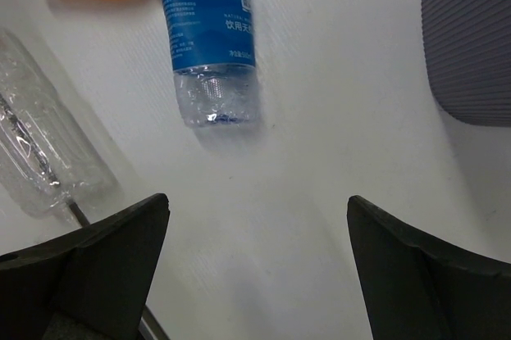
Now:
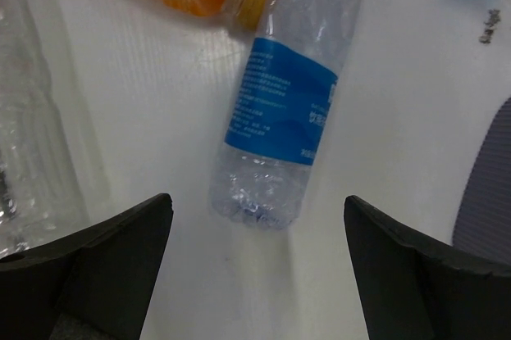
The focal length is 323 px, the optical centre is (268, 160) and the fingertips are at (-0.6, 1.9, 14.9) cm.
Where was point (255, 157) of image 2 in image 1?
[192, 69]
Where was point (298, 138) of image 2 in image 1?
[221, 43]
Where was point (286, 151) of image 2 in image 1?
[215, 55]
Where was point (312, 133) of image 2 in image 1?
[234, 37]
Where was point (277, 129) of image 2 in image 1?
[199, 41]
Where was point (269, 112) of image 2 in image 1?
[187, 30]
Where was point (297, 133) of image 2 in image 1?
[219, 39]
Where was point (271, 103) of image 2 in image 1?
[186, 23]
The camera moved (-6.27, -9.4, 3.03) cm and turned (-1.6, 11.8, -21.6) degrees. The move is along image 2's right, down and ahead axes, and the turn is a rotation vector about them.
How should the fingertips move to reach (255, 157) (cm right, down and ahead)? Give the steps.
In image 1: (192, 69)
Lens distortion: small
With the camera's turn undone = (192, 69) rotated by (1.6, -11.8, 21.6) degrees = (163, 17)
Disparity in y = 17 − 157 = -140 px
Pixels from centre = 17 − 160 = -143 px
Depth = (focal length × move down − pixels from centre × move ahead) / disparity = (323 × (-9.4) − (-143) × 3.03) / (-140) = (-3036.2 − (-433.29)) / (-140) = -2602.91 / (-140) = 18.6 cm
Right of the camera = (x − centre x) × depth / focal length = (255 − 268) × 18.6 / 323 = -0.7 cm
Down from the camera = (y − centre y) × depth / focal length = (157 − 160) × 18.6 / 323 = -0.2 cm
From the fingertips = (right, down, depth) − fingertips = (-0.7, -0.2, 18.6) − (-0.6, 1.9, 14.9) = (-0.1, -2.1, 3.7) cm
If I closed now, would that point be between the fingertips? no
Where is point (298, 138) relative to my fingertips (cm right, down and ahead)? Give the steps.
In image 1: (221, 43)
Lens distortion: small
With the camera's turn undone = (221, 43) rotated by (1.6, -11.8, 21.6) degrees = (202, 6)
Disparity in y = 6 − 138 = -132 px
Pixels from centre = 6 − 160 = -154 px
Depth = (focal length × move down − pixels from centre × move ahead) / disparity = (323 × (-9.4) − (-154) × 3.03) / (-132) = (-3036.2 − (-466.62)) / (-132) = -2569.58 / (-132) = 19.5 cm
Right of the camera = (x − centre x) × depth / focal length = (298 − 268) × 19.5 / 323 = 1.8 cm
Down from the camera = (y − centre y) × depth / focal length = (138 − 160) × 19.5 / 323 = -1.3 cm
From the fingertips = (right, down, depth) − fingertips = (1.8, -1.3, 19.5) − (-0.6, 1.9, 14.9) = (2.4, -3.2, 4.6) cm
If I closed now, would that point be between the fingertips? no
